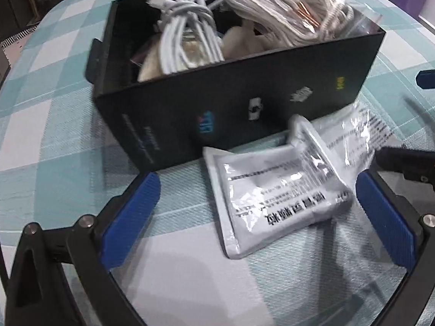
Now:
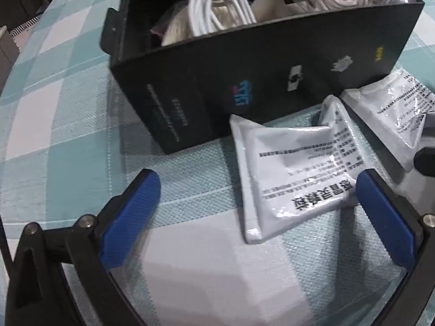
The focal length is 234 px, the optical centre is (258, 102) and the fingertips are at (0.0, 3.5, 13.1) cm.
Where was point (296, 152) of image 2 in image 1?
[265, 173]
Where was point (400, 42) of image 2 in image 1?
[362, 72]
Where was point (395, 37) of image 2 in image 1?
[356, 67]
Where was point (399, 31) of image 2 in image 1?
[360, 61]
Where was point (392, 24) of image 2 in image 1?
[353, 55]
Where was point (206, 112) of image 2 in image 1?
[176, 139]
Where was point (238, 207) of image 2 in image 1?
[215, 224]
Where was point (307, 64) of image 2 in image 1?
[268, 95]
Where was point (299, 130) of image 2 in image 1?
[265, 152]
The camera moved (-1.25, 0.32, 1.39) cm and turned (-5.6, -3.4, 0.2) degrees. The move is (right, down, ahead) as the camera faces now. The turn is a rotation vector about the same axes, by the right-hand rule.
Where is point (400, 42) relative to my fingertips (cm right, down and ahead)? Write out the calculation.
Match in image 1: (362, 72)
Lens distortion: too large to triangulate
Depth ~ 13.7 cm
Right of the camera ~ 9.8 cm
Down from the camera ~ -4.2 cm
From the fingertips = (right, down, depth) - fingertips = (9.8, -4.2, 13.7) - (0.0, 3.5, 13.1) = (9.8, -7.7, 0.6) cm
Between the fingers? no
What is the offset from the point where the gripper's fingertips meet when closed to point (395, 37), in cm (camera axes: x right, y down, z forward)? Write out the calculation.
Match in image 1: (356, 67)
Lens distortion: too large to triangulate
Depth ~ 12.9 cm
Right of the camera ~ 8.8 cm
Down from the camera ~ -4.3 cm
From the fingertips = (right, down, depth) - fingertips = (8.8, -4.3, 12.9) - (0.0, 3.5, 13.1) = (8.8, -7.8, -0.2) cm
Between the fingers? no
